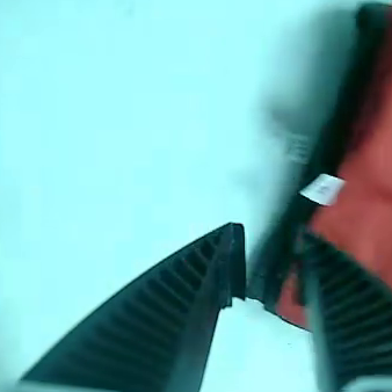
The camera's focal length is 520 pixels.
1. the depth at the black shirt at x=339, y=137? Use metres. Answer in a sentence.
The black shirt at x=339, y=137 is at a depth of 0.240 metres.
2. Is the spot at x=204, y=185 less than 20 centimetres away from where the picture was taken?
No.
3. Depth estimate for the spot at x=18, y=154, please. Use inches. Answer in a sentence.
The distance from the camera to the spot at x=18, y=154 is 10.0 inches.
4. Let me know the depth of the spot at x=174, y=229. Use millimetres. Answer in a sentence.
The depth of the spot at x=174, y=229 is 264 millimetres.
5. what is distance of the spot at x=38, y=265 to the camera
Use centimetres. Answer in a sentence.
The estimated depth of the spot at x=38, y=265 from the camera is 26.6 centimetres.
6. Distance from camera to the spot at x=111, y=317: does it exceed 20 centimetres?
No.
